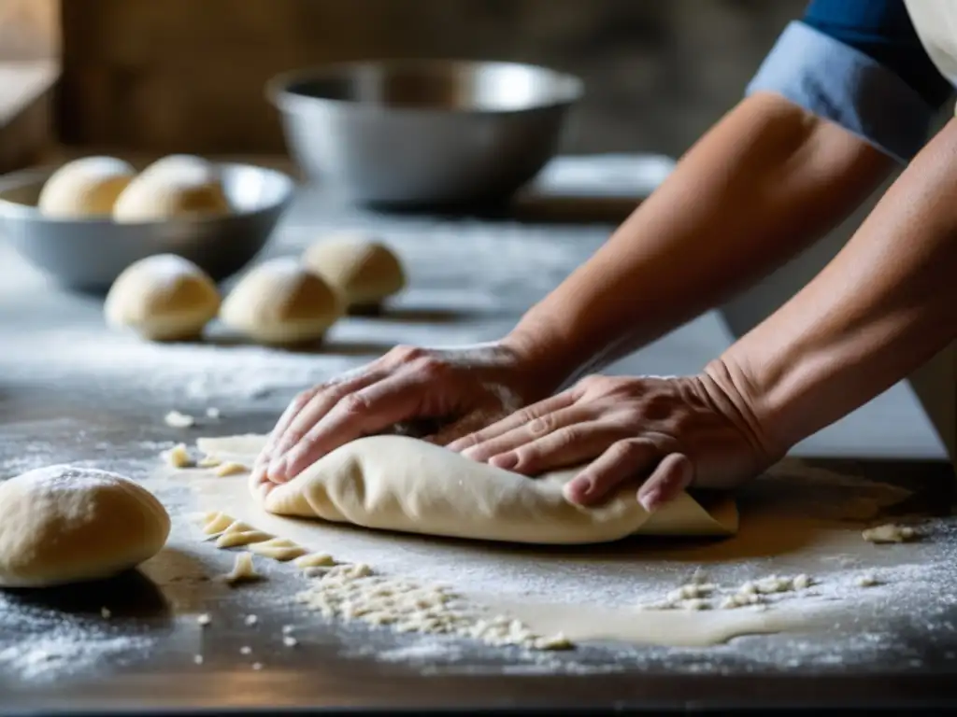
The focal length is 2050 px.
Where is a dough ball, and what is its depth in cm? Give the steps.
Position in the image: (281, 304)
Opposite edges: (223, 303), (342, 305)
Size in the image = sqrt((342 - 223)^2 + (305 - 303)^2) = 119 px
Actual size ≈ 9.2 cm
Distance = focal length * actual size / size in the image = 2050 * 9.2 / 119 = 158.5 cm
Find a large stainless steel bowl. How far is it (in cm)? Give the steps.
Position in the image: (422, 126)
Opposite edges: (284, 126), (563, 126)
Size in the image = 563 - 284 = 279 px
Actual size ≈ 26.9 cm
Distance = focal length * actual size / size in the image = 2050 * 26.9 / 279 = 197.7 cm
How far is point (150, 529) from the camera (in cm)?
116.5
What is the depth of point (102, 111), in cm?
249.2
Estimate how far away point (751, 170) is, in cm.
138.5
